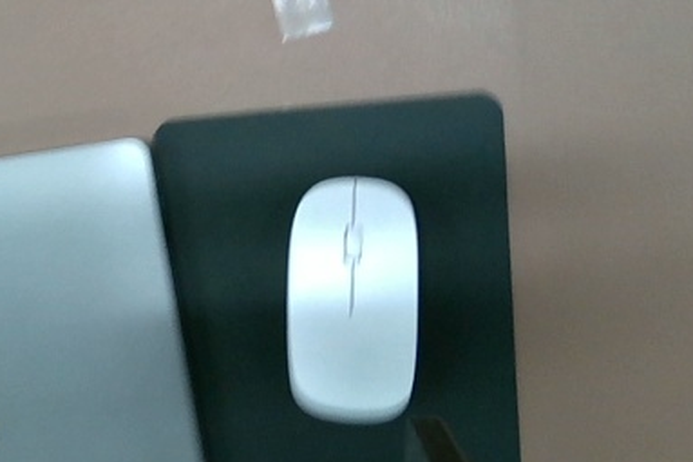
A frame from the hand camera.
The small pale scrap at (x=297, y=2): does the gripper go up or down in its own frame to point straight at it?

up

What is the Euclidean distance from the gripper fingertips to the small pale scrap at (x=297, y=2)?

approximately 20.8 cm

